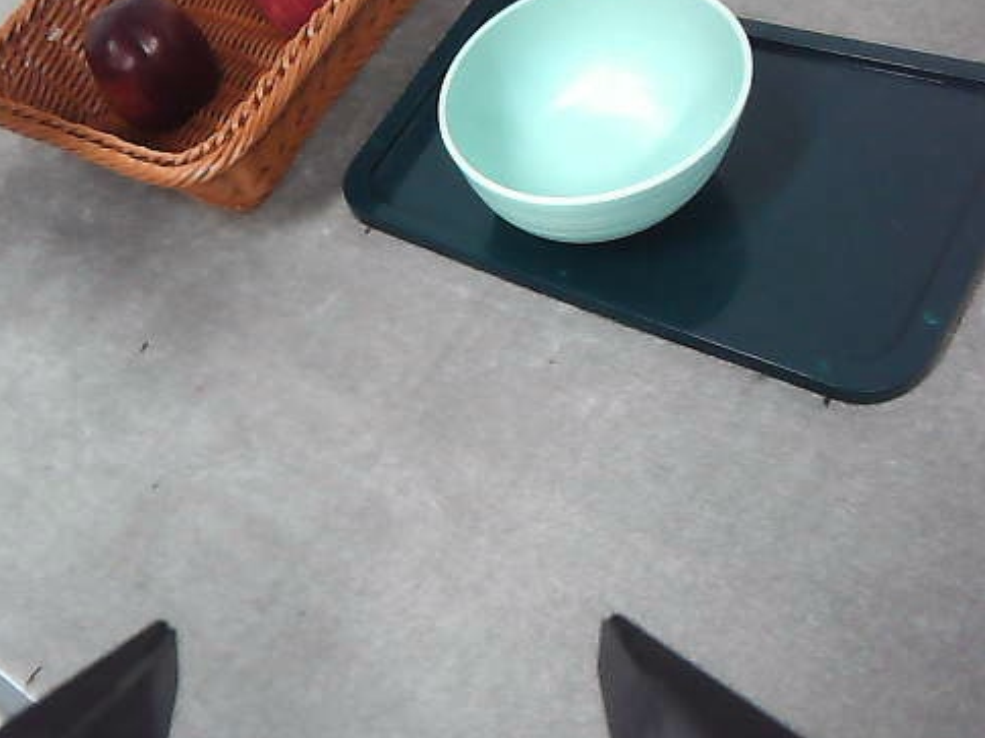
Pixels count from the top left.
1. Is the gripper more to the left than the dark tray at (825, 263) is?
Yes.
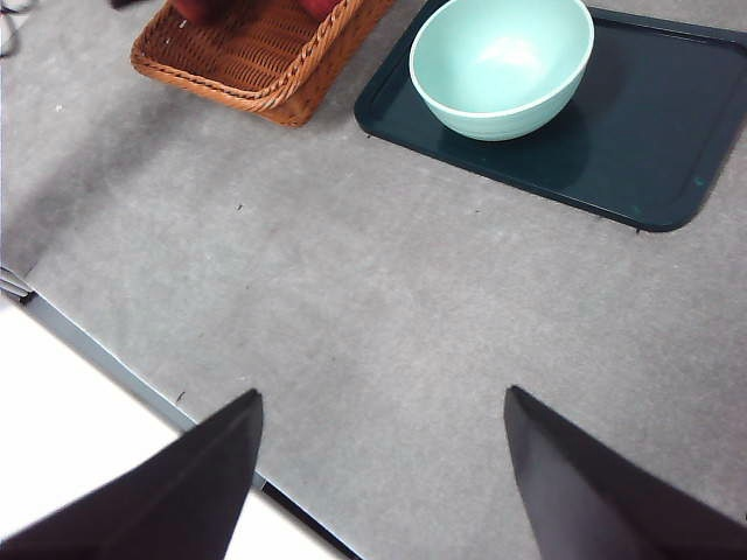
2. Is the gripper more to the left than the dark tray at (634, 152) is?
Yes.
